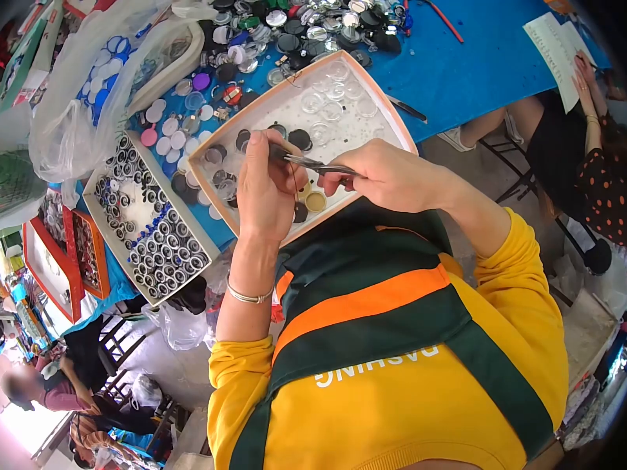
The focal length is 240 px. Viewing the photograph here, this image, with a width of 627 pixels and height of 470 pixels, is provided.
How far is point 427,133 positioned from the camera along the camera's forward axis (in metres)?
0.330

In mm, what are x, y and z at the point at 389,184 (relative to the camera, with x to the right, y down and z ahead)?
(66, -43, 198)

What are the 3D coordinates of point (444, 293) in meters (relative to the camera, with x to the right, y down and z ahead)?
(0.140, 0.059, 0.222)

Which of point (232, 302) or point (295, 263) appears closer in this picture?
point (232, 302)

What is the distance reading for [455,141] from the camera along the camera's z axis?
2.571 feet

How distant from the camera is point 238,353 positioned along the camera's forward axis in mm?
273

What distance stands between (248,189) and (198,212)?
19.6 centimetres

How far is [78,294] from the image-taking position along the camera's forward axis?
34.0cm

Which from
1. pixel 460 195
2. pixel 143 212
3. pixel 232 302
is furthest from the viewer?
pixel 143 212

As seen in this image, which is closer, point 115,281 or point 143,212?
point 143,212

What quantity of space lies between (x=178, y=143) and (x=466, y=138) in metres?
0.947

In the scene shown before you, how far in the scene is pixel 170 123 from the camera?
1.044 ft

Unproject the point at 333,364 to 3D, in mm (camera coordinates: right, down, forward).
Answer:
(21, 115, 194)

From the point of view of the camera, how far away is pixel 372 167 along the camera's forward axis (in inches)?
7.79

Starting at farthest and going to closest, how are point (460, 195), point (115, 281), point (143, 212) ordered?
point (115, 281) > point (143, 212) > point (460, 195)

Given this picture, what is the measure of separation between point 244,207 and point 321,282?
14.5 centimetres

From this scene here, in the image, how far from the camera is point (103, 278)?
15.20 inches

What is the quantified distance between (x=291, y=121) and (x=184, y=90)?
0.190 meters

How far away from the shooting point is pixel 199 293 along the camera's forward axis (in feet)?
1.876

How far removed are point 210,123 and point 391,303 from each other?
0.357m

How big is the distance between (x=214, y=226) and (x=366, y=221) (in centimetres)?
26.9

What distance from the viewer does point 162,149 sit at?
326mm

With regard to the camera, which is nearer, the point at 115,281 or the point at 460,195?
the point at 460,195
